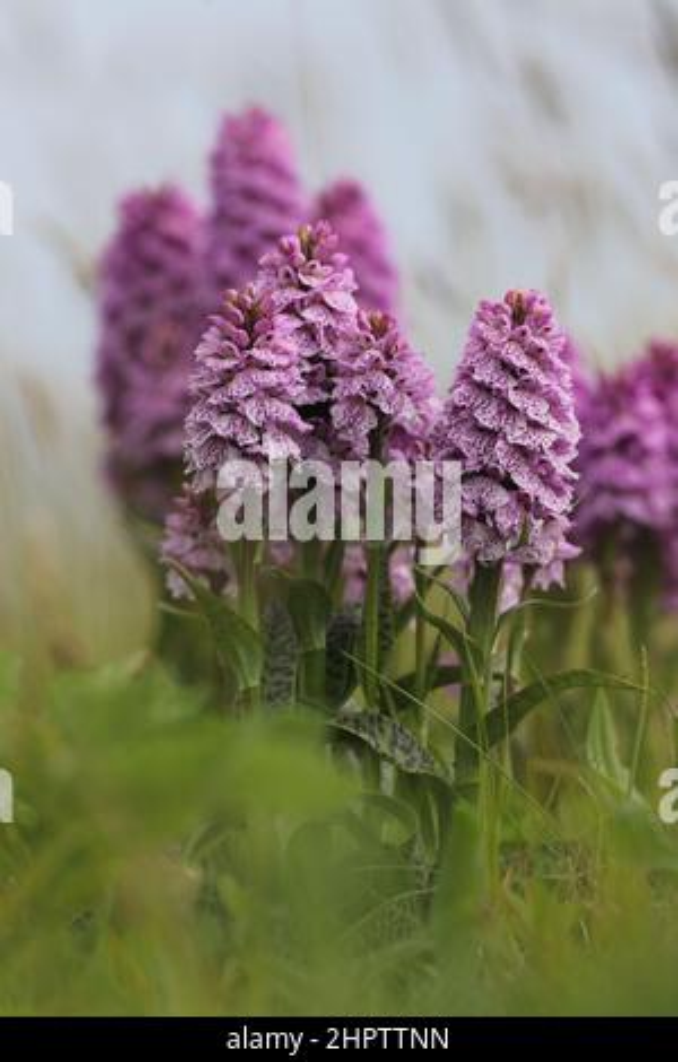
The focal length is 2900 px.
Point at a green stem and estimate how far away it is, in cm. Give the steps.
Location: (374, 588)
Opposite edges: (369, 706), (378, 430)
Span in the image = sqrt((378 - 369)**2 + (706 - 430)**2) = 276 px
Real span ~ 7.3 cm
Depth = focal length * real span / span in the image = 2900 * 7.3 / 276 = 76.7 cm
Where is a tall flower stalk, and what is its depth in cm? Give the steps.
Location: (509, 473)
Opposite edges: (473, 771), (523, 292)
Span in the image = sqrt((523 - 473)**2 + (771 - 292)**2) = 482 px
Real span ~ 12.3 cm
Depth = focal length * real span / span in the image = 2900 * 12.3 / 482 = 74.0 cm
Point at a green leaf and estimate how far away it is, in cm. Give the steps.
Location: (539, 697)
Opposite edges: (468, 735), (624, 679)
Span in the image = sqrt((624 - 468)**2 + (735 - 679)**2) = 166 px
Real span ~ 4.3 cm
Depth = focal length * real span / span in the image = 2900 * 4.3 / 166 = 75.1 cm
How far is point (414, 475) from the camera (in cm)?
76.1
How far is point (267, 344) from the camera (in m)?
0.736
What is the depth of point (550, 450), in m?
0.745
